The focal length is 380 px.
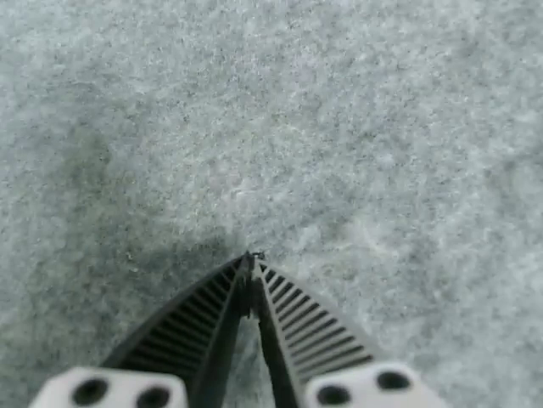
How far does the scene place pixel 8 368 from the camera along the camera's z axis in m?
0.148

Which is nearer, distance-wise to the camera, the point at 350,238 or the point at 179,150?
the point at 350,238

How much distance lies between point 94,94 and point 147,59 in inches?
1.18

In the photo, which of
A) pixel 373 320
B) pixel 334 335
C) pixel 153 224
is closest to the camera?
pixel 334 335

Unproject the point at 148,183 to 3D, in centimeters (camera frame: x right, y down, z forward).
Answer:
(-5.2, -0.9, 16.3)

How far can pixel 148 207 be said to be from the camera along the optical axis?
0.159 m

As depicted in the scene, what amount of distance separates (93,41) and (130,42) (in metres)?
0.020

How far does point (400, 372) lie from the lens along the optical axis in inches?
2.95

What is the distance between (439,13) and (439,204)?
85mm

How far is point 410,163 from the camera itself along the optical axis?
14.7cm

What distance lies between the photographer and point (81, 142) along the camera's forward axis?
17.5cm

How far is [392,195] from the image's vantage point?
145mm

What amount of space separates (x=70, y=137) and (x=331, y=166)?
4.70 inches

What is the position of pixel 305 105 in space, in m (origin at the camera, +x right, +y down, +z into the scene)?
(0.014, -0.041, 0.161)

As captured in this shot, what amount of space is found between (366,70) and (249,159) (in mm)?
62

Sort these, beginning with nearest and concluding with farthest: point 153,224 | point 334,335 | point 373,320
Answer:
point 334,335, point 373,320, point 153,224

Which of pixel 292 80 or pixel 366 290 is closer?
pixel 366 290

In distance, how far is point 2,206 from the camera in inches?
6.73

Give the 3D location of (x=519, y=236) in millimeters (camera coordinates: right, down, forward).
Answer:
(86, 11, 133)

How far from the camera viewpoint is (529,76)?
0.149 m

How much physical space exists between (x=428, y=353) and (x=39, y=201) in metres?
0.167

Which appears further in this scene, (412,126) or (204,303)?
(412,126)

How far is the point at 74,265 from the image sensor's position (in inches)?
6.17
